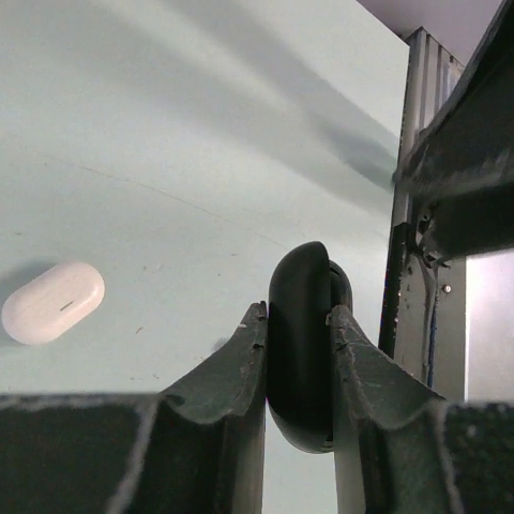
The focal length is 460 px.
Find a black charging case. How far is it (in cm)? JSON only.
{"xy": [302, 343], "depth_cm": 13.3}
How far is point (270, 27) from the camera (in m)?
0.54
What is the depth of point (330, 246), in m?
0.49
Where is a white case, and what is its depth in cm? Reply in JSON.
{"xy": [53, 302], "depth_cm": 30.1}
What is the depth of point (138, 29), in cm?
42.9
